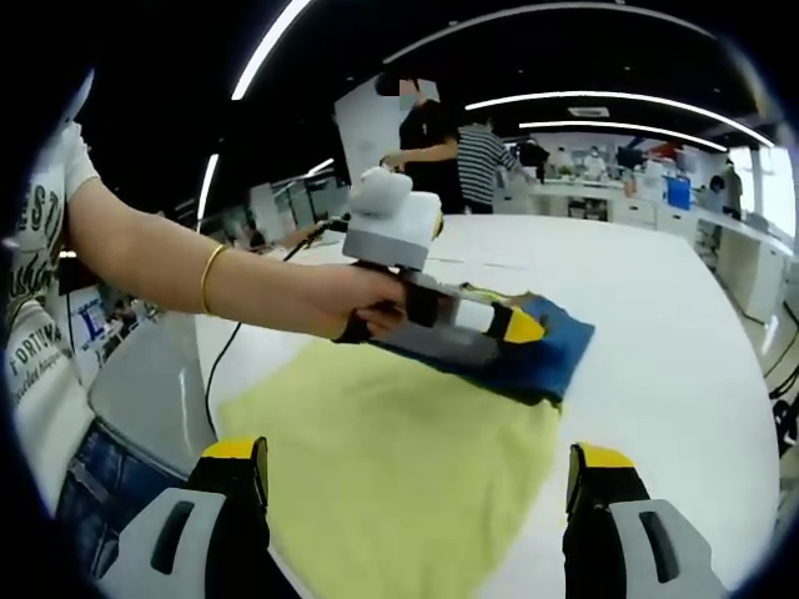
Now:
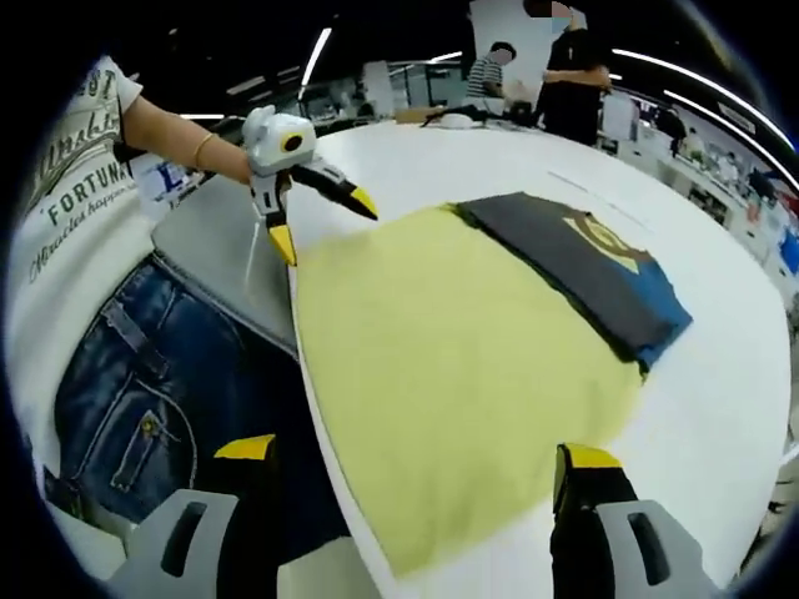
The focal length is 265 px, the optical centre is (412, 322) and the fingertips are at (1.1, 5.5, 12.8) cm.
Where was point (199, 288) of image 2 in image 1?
[138, 451]
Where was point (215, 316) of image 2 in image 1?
[159, 475]
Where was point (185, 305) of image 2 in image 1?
[131, 466]
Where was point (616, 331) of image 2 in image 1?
[516, 382]
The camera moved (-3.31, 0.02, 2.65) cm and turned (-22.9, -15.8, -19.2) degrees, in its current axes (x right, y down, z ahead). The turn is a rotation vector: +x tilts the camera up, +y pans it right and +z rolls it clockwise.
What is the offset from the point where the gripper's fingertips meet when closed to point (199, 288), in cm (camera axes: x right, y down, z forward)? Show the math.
Match in image 1: (138, 451)
Lens distortion: too large to triangulate
Estimated depth ~ 16.2 cm
Right of the camera ~ -17.3 cm
Down from the camera ~ -2.7 cm
From the fingertips = (right, down, depth) - fingertips = (-17.3, -2.7, 16.2) - (1.1, 5.5, 12.8) = (-18.4, -8.2, 3.4) cm
Between the fingers? no
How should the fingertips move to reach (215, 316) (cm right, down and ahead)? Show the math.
Match in image 1: (159, 475)
Lens distortion: too large to triangulate
Estimated depth ~ 17.3 cm
Right of the camera ~ -16.1 cm
Down from the camera ~ -0.5 cm
From the fingertips = (right, down, depth) - fingertips = (-16.1, -0.5, 17.3) - (1.1, 5.5, 12.8) = (-17.2, -6.0, 4.5) cm
Between the fingers? no
